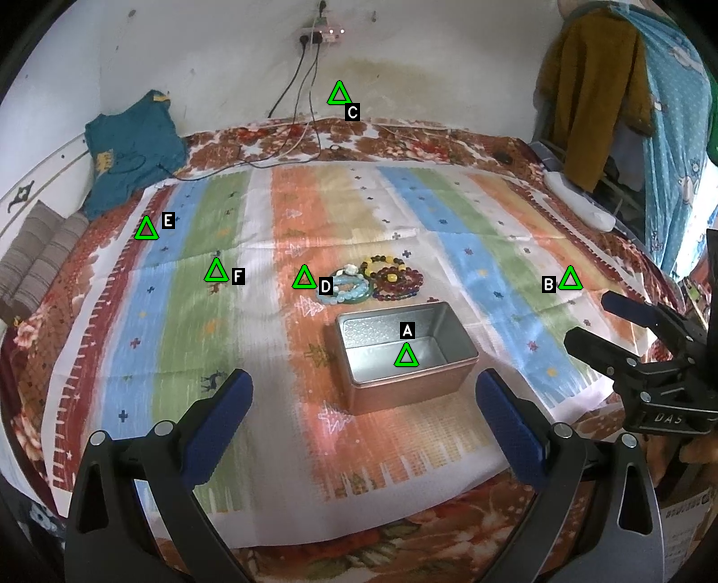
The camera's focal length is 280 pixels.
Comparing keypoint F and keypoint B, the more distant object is keypoint B.
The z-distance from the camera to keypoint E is forty-eight centimetres.
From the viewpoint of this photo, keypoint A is thirty-five centimetres away.
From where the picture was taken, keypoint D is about forty-three centimetres away.
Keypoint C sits eighty-nine centimetres from the camera.
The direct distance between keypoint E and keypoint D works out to forty-four centimetres.
